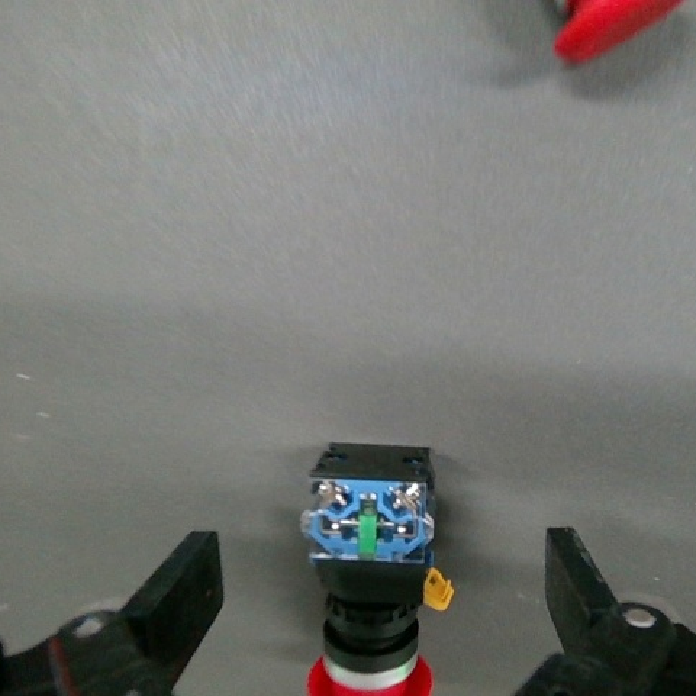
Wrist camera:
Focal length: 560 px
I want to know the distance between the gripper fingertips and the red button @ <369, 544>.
Around 1.2 cm.
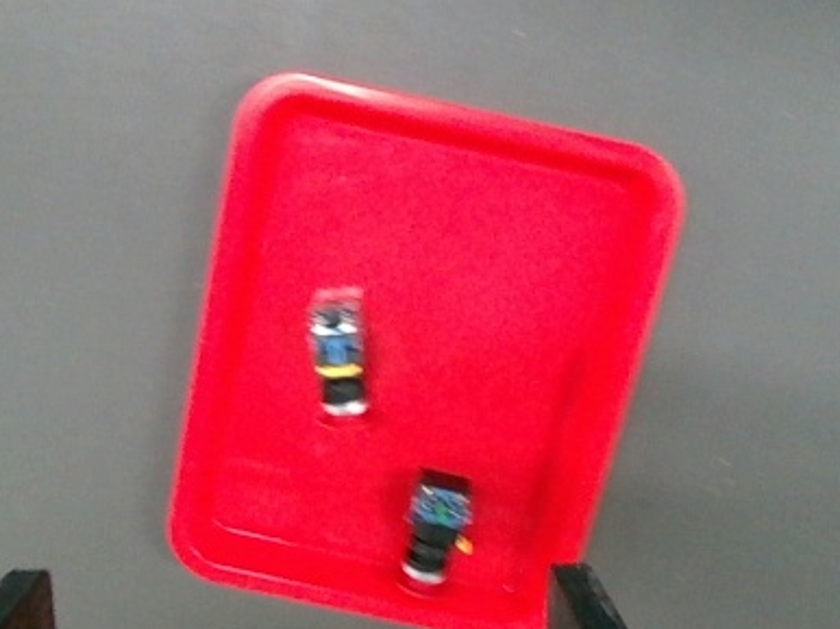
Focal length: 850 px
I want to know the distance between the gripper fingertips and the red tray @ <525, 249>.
Around 39.5 cm.
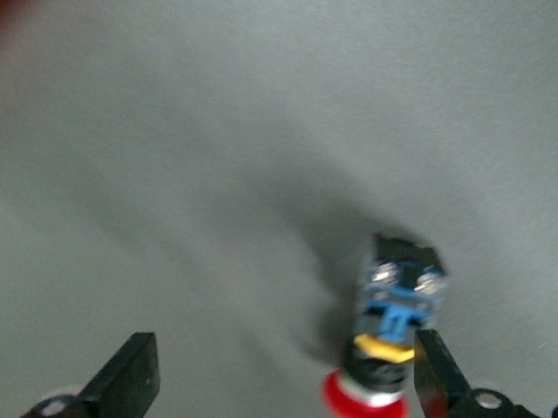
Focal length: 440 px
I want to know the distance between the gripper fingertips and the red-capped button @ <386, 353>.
Around 4.3 cm.
